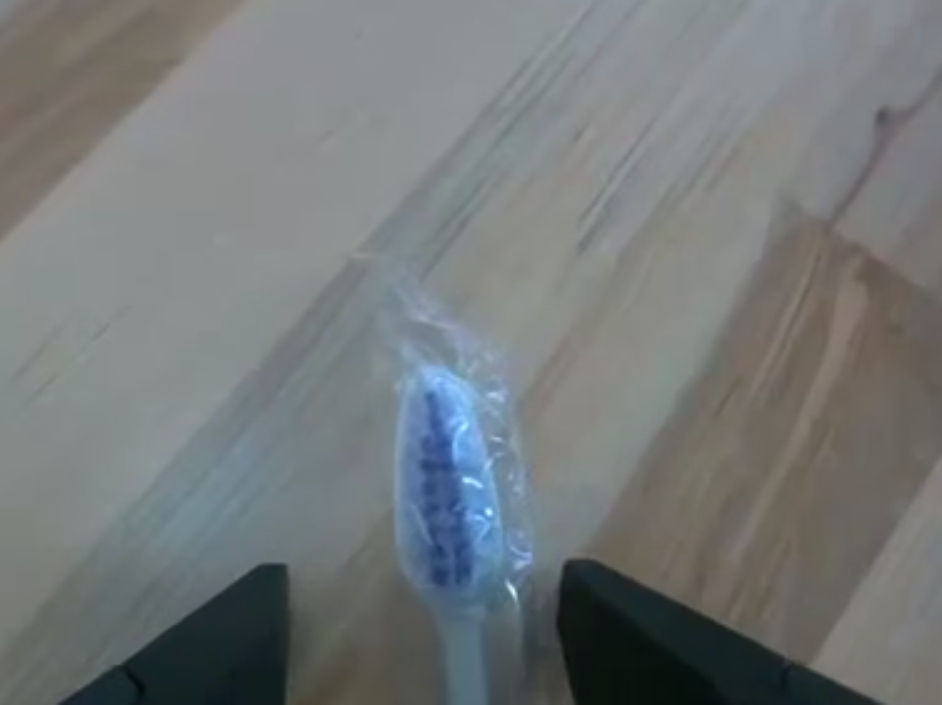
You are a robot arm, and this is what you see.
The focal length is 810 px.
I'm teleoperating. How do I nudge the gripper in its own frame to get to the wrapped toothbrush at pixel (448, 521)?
1 mm right, then 13 mm up, then 8 mm back.
